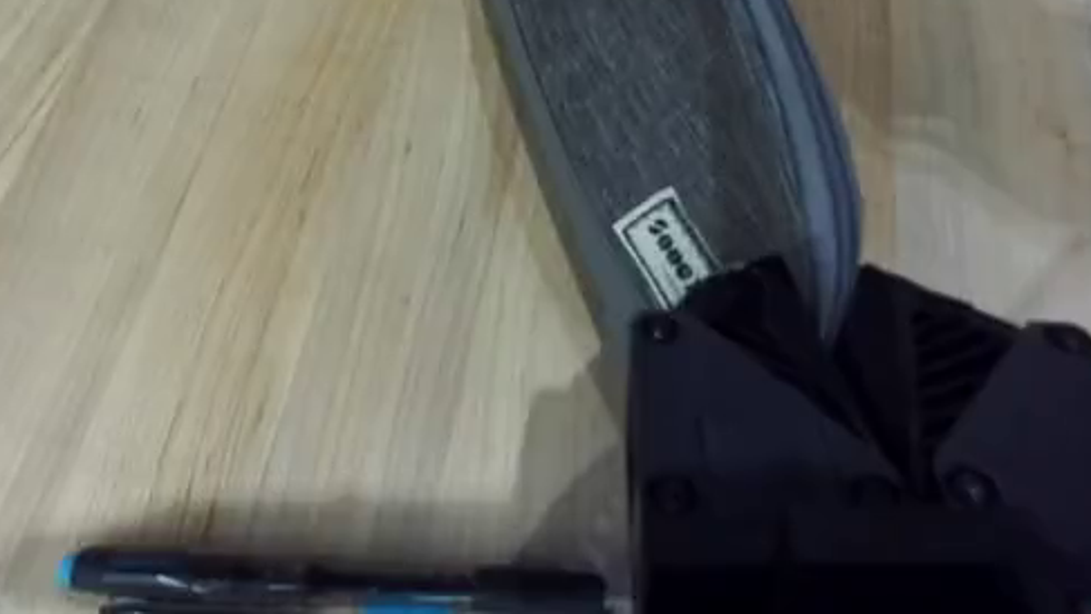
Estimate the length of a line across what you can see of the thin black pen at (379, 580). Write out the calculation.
Real size: about 12.8 cm
Edges: (59, 580), (601, 580)
Apparent size = 601 - 59 = 542 px
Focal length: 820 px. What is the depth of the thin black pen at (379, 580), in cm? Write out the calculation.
Distance = focal length * real size / apparent size = 820 * 12.8 / 542 = 19.4 cm
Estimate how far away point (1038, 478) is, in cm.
10.1
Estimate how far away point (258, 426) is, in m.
0.220
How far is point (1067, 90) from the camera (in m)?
0.336
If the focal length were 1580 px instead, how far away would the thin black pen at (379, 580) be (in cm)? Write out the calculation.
Distance = focal length * real size / apparent size = 1580 * 12.8 / 542 = 37.3 cm
